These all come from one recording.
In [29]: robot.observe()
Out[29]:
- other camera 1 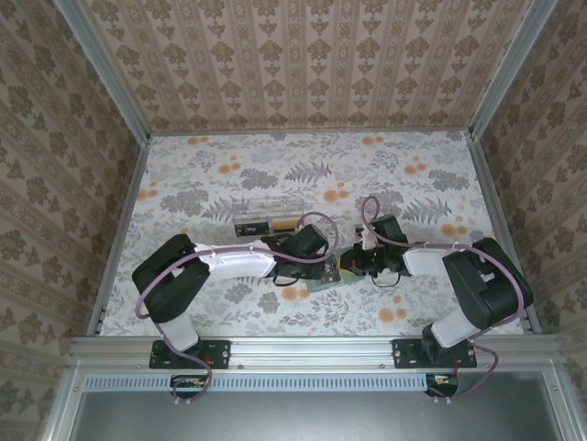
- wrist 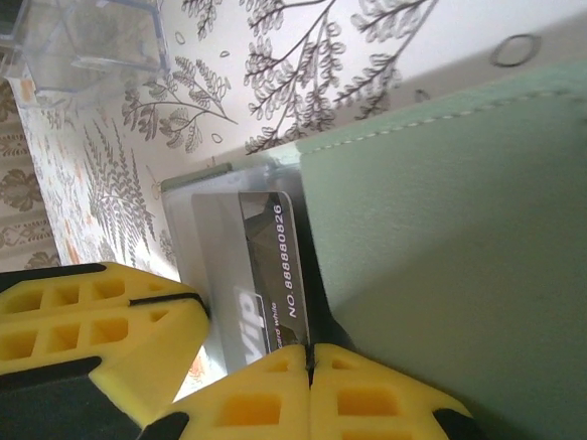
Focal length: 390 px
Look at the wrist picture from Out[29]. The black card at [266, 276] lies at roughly 100 millimetres from the camera.
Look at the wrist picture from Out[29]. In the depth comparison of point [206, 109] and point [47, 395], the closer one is point [47, 395].
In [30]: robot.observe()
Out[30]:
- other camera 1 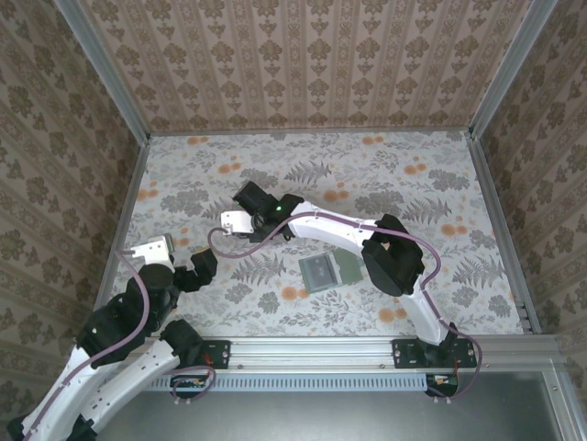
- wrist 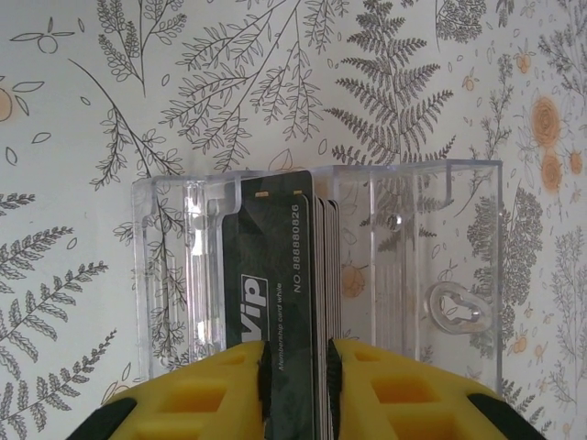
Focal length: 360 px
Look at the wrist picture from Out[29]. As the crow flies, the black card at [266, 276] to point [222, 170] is 46 millimetres.
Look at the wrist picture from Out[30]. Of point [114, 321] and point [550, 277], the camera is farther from point [550, 277].
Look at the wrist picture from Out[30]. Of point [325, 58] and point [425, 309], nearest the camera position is point [325, 58].
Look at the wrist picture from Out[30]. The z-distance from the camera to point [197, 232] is 164 millimetres.
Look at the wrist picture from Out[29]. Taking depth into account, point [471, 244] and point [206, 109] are 99 millimetres apart.
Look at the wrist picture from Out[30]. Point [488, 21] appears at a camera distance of 253 millimetres.
